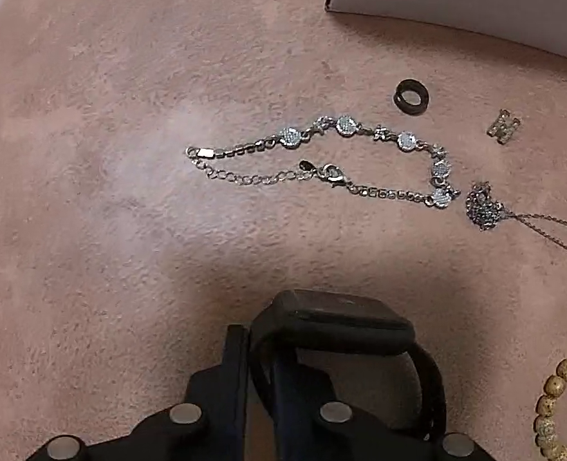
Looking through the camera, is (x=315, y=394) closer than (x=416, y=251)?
Yes

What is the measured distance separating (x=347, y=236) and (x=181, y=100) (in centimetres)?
7.5

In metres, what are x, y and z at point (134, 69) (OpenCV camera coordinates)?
(-0.055, -0.060, 0.132)

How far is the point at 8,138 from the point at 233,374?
0.409 feet

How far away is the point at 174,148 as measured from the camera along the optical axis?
5.15 inches

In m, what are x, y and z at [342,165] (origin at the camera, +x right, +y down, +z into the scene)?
(0.021, -0.022, 0.134)

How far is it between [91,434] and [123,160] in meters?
0.103

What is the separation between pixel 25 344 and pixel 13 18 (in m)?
0.142

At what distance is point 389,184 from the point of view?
13.5 cm

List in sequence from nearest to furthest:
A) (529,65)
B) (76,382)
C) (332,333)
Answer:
(332,333)
(76,382)
(529,65)

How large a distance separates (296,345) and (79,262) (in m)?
0.081

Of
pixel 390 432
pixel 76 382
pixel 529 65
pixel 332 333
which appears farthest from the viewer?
pixel 529 65

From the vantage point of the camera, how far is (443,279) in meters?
0.134

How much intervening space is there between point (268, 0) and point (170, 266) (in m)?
0.108

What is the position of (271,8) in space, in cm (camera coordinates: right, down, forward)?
(-0.3, -8.7, 13.7)

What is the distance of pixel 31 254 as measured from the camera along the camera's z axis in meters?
0.124

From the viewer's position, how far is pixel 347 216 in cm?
13.3

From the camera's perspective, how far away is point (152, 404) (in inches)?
4.87

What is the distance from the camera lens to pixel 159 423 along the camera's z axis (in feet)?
0.241

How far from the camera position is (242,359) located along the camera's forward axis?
10.1 centimetres

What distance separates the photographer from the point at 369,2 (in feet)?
0.442

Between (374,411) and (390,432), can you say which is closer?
(390,432)
